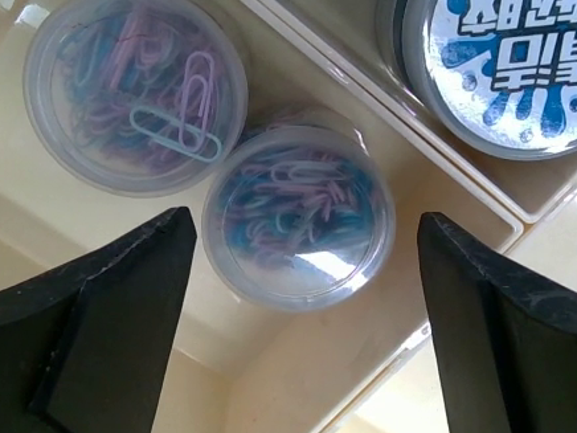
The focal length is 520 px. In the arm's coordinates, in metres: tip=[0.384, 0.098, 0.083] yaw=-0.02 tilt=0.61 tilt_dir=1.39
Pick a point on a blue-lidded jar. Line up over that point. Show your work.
Blue-lidded jar: pixel (524, 20)
Where the gripper would land: (300, 206)
Offset right in the picture: about 0.054 m
Offset up in the picture: about 0.056 m
Picture right, in the arm's axes = (cos(yaw), sin(yaw)) = (cos(-0.02), sin(-0.02)) = (1.000, -0.020)
Picture up, in the arm's axes = (-sin(yaw), cos(yaw)) = (0.020, 1.000)
Move = offset right * picture right + offset up * picture up = 0.054 * (1.000, -0.020) + 0.056 * (0.020, 1.000) = (0.055, 0.055) m
New position = tip + move = (0.384, 0.098) + (0.055, 0.055) = (0.439, 0.153) m
Distance to move = sqrt(0.055^2 + 0.055^2) = 0.078 m
Lined up before the move (within 0.02 m)? 0.078 >= 0.02, so no
